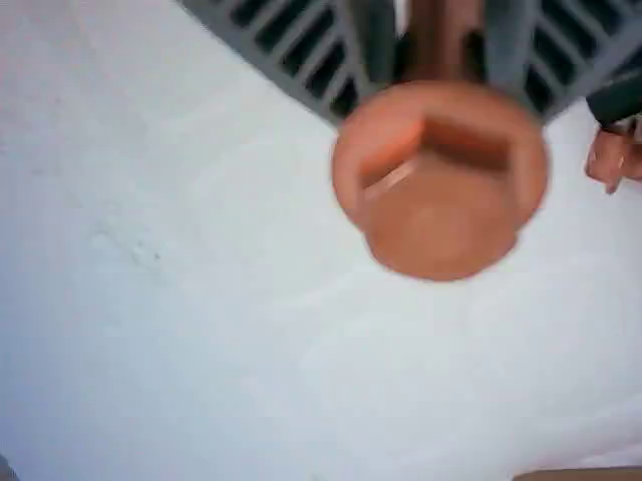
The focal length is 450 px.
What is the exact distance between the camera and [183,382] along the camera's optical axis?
24.2cm

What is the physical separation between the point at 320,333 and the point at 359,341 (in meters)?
0.03

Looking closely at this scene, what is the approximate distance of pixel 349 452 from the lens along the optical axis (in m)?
0.24

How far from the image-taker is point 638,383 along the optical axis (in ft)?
0.92

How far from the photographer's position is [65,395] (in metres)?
0.23

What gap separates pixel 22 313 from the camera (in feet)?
0.78

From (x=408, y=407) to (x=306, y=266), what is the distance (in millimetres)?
102

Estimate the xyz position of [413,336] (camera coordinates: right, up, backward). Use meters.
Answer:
(0.058, -0.059, -0.281)

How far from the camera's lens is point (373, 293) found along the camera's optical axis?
28.6 centimetres

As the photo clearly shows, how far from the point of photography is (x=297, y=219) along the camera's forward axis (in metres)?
0.28

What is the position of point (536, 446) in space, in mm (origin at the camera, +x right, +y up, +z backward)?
(126, -121, -267)

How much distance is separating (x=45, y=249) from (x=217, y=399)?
127mm

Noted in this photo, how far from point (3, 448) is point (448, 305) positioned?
247mm

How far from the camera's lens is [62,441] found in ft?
0.71
